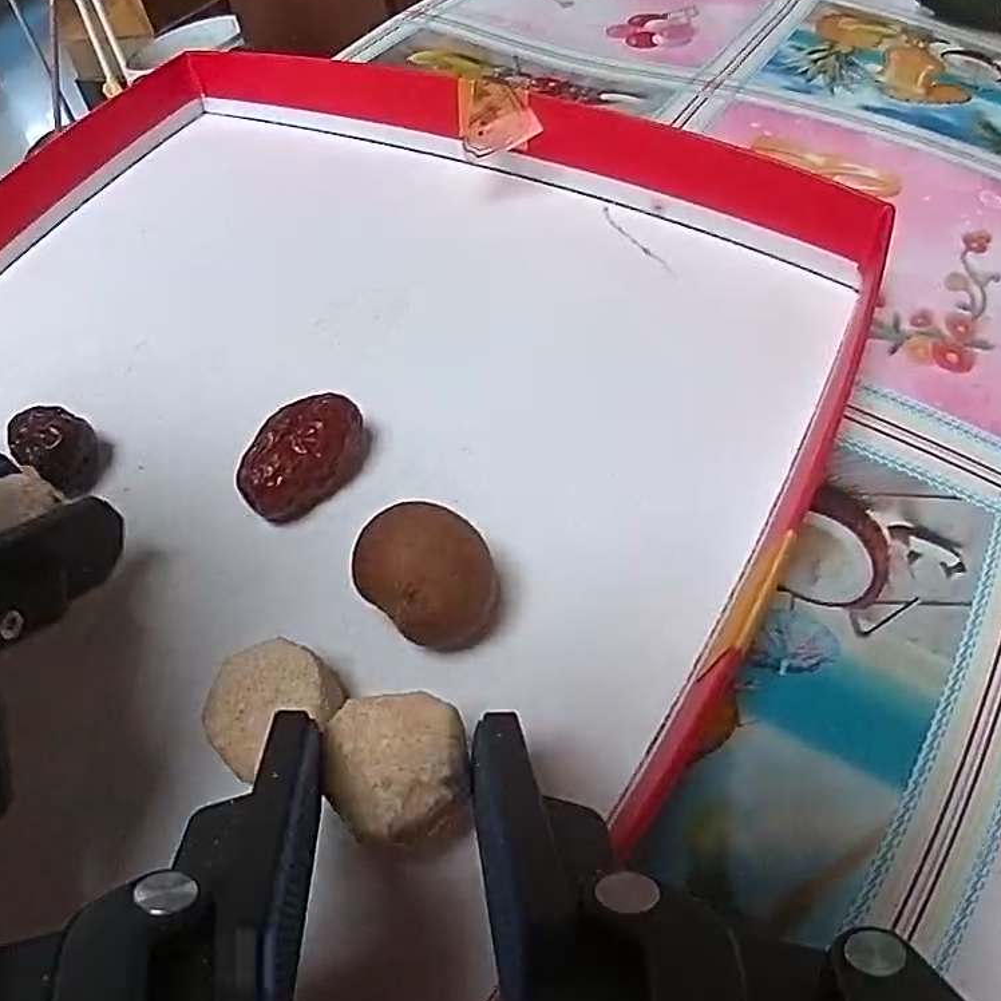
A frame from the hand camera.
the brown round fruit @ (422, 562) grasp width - 3 centimeters
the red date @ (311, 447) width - 2 centimeters
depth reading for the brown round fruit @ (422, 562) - 14 centimeters
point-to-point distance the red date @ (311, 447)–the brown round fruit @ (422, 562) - 4 centimeters
